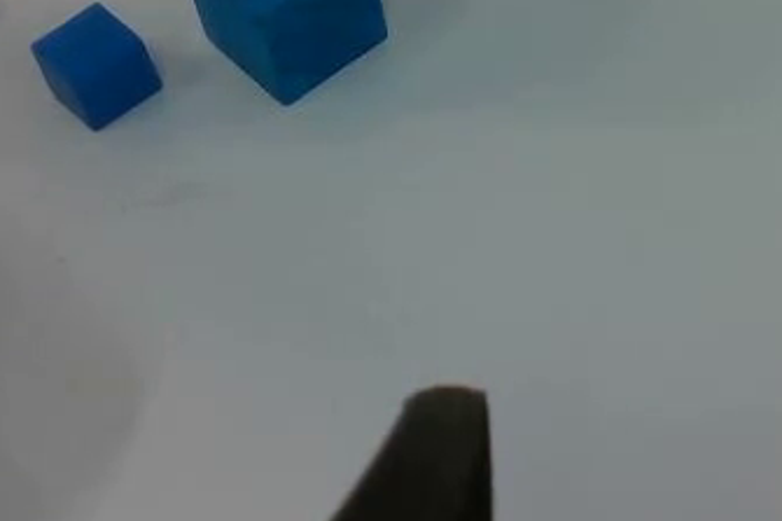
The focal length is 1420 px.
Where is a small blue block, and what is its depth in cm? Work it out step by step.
Position in the image: (96, 66)
Edges: (66, 21), (126, 110)
Span in the image = √((126 - 66)² + (110 - 21)²) = 107 px
Real span ≈ 3.7 cm
Depth = focal length · real span / span in the image = 1420 · 3.7 / 107 = 49.1 cm
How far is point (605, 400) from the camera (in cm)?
42.8
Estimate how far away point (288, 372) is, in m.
0.440
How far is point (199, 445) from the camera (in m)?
0.425
